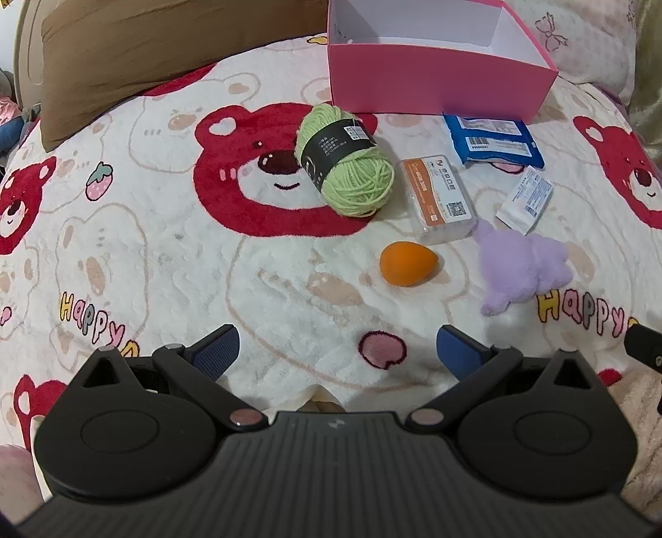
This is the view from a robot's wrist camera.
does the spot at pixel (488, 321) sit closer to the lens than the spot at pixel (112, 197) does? Yes.
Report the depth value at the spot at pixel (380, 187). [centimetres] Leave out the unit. 26.8
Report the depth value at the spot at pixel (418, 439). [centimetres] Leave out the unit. 5.3
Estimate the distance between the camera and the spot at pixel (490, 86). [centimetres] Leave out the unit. 30.0
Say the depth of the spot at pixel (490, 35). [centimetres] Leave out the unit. 39.0
